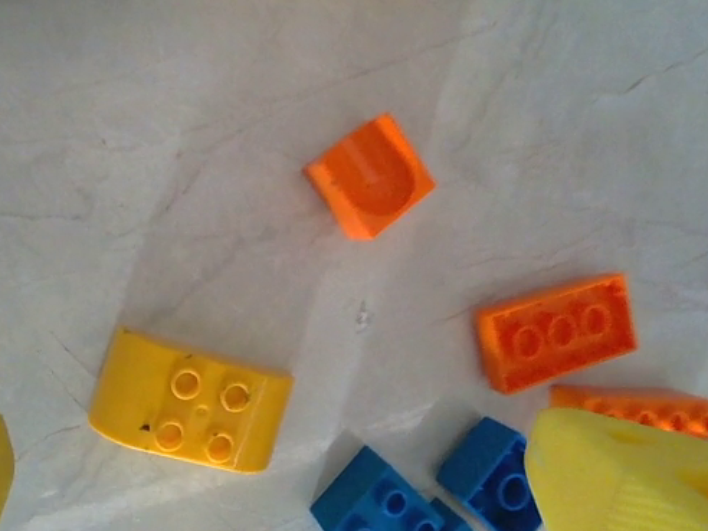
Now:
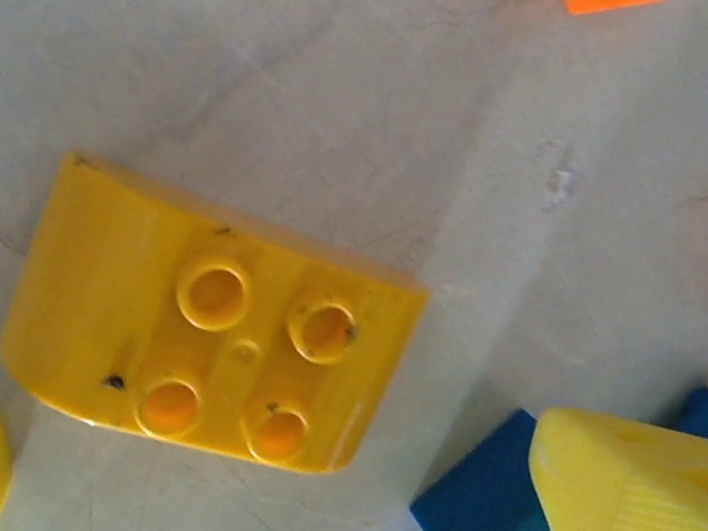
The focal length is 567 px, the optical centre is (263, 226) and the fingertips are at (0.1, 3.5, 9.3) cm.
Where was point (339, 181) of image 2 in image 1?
[246, 328]
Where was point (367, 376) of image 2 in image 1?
[262, 419]
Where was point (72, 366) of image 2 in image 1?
[124, 422]
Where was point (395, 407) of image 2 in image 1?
[292, 447]
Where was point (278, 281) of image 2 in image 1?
[214, 376]
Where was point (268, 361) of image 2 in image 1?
[213, 414]
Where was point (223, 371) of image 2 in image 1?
[193, 420]
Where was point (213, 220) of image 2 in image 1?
[184, 352]
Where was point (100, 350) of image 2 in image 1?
[136, 413]
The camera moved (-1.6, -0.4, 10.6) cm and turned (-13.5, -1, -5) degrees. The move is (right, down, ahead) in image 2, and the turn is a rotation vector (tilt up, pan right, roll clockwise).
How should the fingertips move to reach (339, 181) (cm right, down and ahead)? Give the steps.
In image 1: (246, 328)
Lens distortion: small
With the camera's turn undone = (246, 328) rotated by (13.5, 1, 5) degrees = (253, 192)
Parallax in x = 253 - 339 = -86 px
Pixels from centre = 253 - 263 = -10 px
Depth = (focal length * move right - pixels from centre * move ahead) / parallax = (567 * (-1.6) - (-10) * 10.6) / (-86) = (-907.2 - (-106)) / (-86) = -801.2 / (-86) = 9.3 cm
Right of the camera = (x - centre x) * depth / focal length = (339 - 263) * 9.3 / 567 = 1.2 cm
Down from the camera = (y - centre y) * depth / focal length = (181 - 226) * 9.3 / 567 = -0.7 cm
From the fingertips = (right, down, depth) - fingertips = (1.2, -0.7, 9.3) - (0.1, 3.5, 9.3) = (1.1, -4.2, 0.0) cm
Between the fingers? no
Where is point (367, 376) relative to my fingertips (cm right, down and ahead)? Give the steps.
In image 1: (262, 419)
Lens distortion: small
With the camera's turn undone = (262, 419) rotated by (13.5, 1, 5) degrees = (261, 278)
Parallax in x = 261 - 367 = -106 px
Pixels from centre = 261 - 263 = -2 px
Depth = (focal length * move right - pixels from centre * move ahead) / parallax = (567 * (-1.6) - (-2) * 10.6) / (-106) = (-907.2 - (-21.2)) / (-106) = -886 / (-106) = 8.4 cm
Right of the camera = (x - centre x) * depth / focal length = (367 - 263) * 8.4 / 567 = 1.5 cm
Down from the camera = (y - centre y) * depth / focal length = (376 - 226) * 8.4 / 567 = 2.2 cm
From the fingertips = (right, down, depth) - fingertips = (1.5, 2.2, 8.4) - (0.1, 3.5, 9.3) = (1.4, -1.3, -0.9) cm
Between the fingers? maybe
